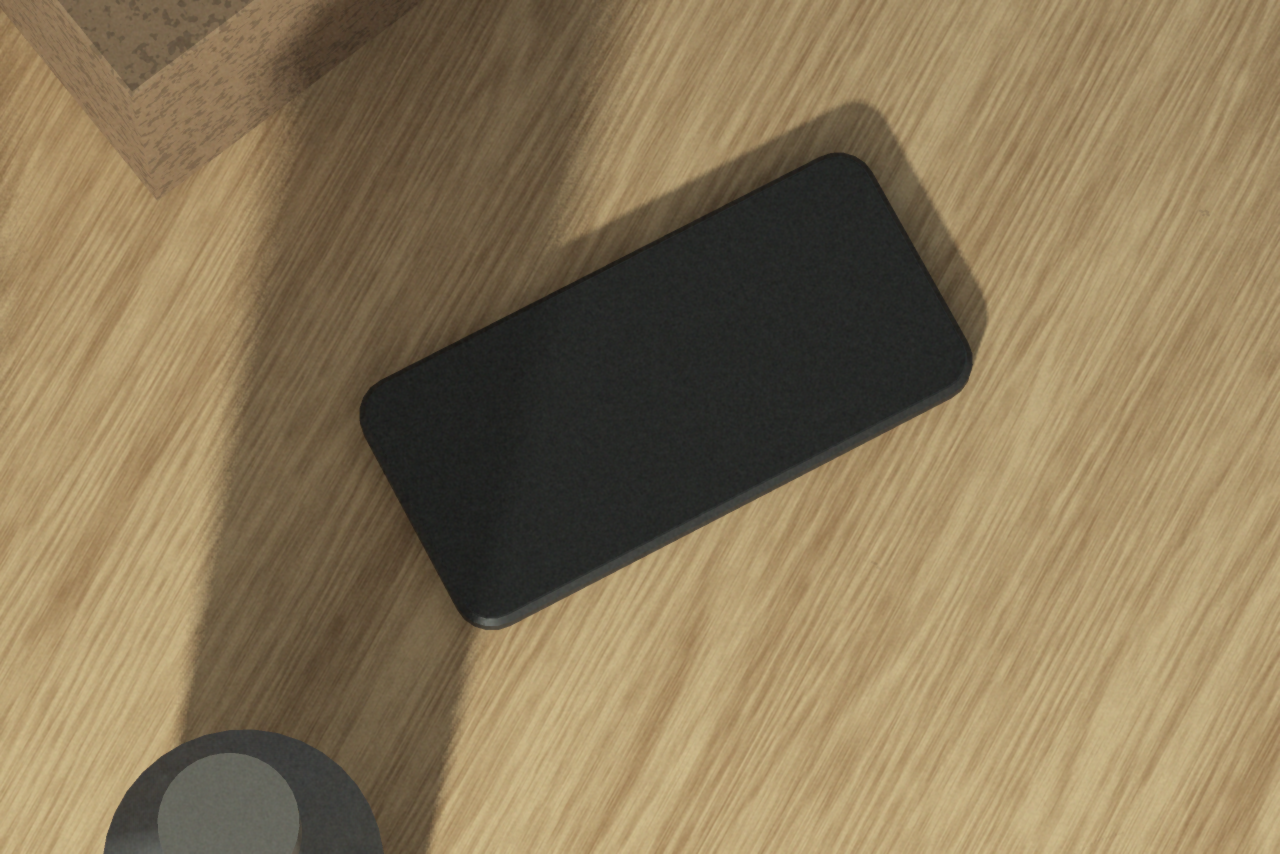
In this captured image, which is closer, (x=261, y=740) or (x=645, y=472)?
(x=261, y=740)

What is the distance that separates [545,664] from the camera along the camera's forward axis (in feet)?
4.706

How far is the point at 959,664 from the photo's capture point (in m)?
1.436

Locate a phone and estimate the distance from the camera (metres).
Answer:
[665,390], 1.443 metres

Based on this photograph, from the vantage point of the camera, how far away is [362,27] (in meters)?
1.458

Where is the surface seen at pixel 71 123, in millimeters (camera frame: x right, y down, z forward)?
(-143, -76, 1467)

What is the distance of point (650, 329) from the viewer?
1.447 metres

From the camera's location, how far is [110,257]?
1.458m

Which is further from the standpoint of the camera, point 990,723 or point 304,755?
point 990,723

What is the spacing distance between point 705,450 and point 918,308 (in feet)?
0.211

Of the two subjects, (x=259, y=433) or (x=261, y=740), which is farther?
(x=259, y=433)

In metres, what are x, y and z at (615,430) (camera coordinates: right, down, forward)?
(-0.006, 0.001, 1.441)

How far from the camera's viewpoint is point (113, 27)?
137.9 centimetres

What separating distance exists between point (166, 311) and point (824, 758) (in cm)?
19.8

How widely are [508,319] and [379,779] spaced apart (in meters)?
0.119

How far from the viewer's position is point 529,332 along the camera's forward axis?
144.6cm

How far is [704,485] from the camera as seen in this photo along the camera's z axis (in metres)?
1.437

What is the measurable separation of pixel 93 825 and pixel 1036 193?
0.929 feet
